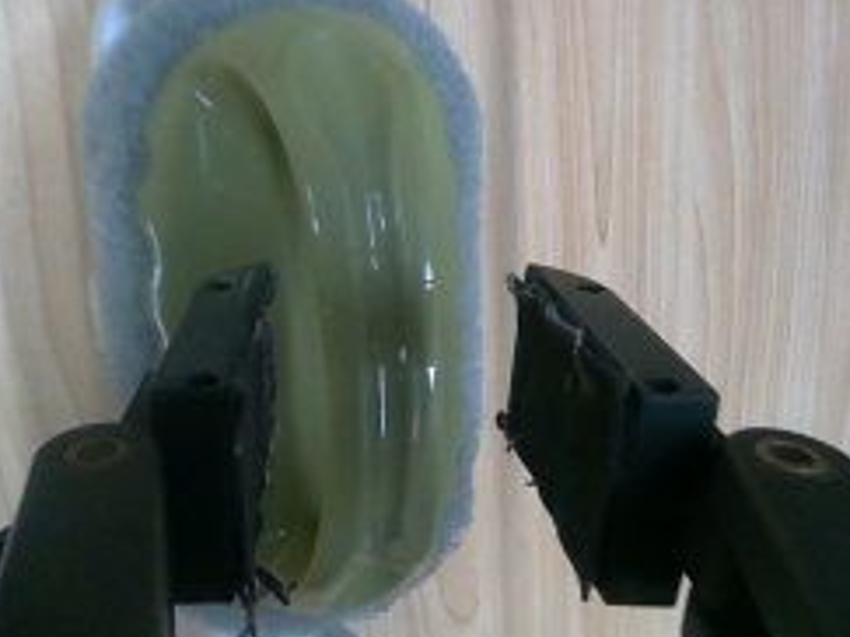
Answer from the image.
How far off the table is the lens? ~17.3 cm.
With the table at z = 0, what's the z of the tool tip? ~8.1 cm.
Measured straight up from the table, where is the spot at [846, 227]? ~0.0 cm.
